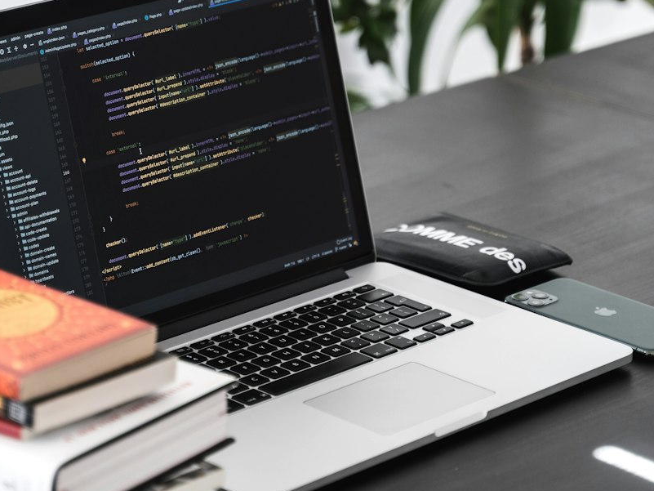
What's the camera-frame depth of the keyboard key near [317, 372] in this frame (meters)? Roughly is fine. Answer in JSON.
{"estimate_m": 1.3}
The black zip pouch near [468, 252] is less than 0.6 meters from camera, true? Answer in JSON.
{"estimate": false}
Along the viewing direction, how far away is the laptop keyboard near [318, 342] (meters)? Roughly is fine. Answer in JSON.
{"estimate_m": 1.4}
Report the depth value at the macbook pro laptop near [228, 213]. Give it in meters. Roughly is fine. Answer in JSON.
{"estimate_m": 1.4}
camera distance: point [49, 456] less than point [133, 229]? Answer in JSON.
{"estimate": true}
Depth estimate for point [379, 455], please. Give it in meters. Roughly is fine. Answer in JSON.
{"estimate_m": 1.3}
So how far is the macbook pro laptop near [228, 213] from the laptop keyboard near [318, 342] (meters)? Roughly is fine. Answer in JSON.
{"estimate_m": 0.1}
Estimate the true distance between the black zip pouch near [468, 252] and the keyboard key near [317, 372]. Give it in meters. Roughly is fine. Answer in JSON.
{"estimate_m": 0.2}
